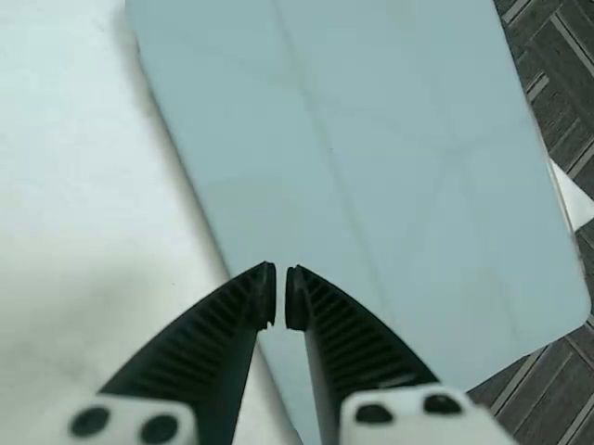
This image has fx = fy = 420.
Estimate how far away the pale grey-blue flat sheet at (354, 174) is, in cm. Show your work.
Real span ~ 18.9 cm
Edges: (211, 226), (531, 111)
Apparent span = sqrt((531 - 211)**2 + (226 - 111)**2) = 340 px
Distance = focal length * real span / apparent span = 420 * 18.9 / 340 = 23.3 cm
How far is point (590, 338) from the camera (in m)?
1.166
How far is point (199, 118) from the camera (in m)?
0.202
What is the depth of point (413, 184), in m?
0.225
